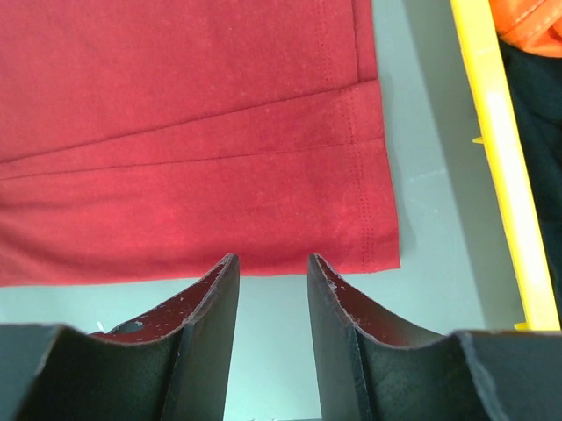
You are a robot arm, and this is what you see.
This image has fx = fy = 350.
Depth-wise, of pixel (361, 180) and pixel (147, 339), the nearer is pixel (147, 339).
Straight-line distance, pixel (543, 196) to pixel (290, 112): 158 millimeters.
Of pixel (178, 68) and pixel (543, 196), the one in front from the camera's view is pixel (543, 196).
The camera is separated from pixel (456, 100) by 212 millimeters.
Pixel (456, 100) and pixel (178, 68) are 192 millimeters apart.
